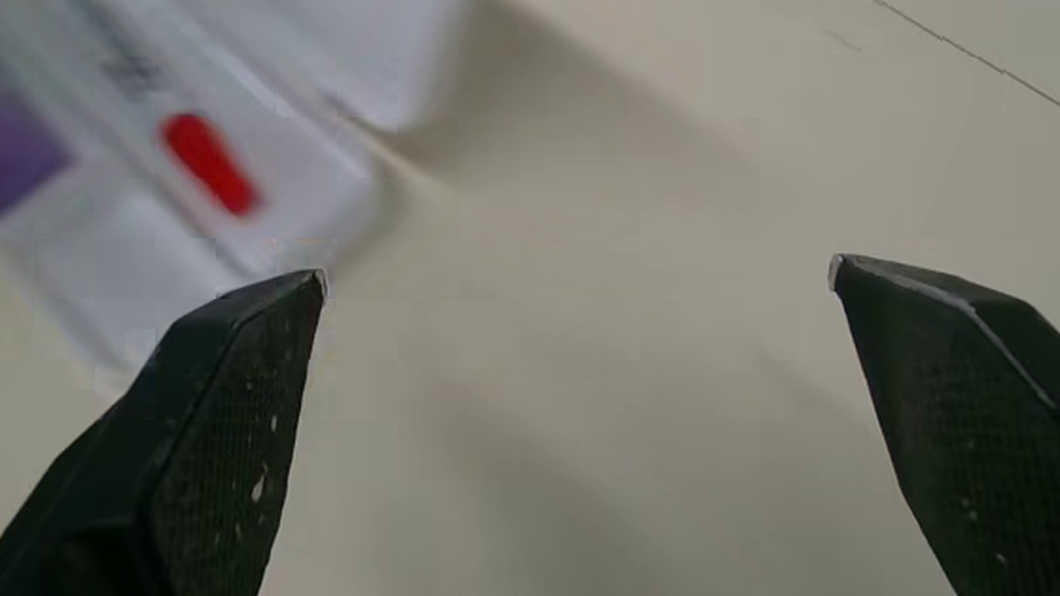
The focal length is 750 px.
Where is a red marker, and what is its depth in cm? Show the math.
Position in the image: (129, 67)
Edge pixels: (119, 90), (153, 60)
Size in the image = sqrt((153 - 119)^2 + (90 - 60)^2) = 45 px
True size: about 1.4 cm
Depth = focal length * true size / size in the image = 750 * 1.4 / 45 = 23.3 cm
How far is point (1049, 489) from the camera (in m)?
0.062
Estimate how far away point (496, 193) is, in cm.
22.1
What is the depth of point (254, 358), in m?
0.078
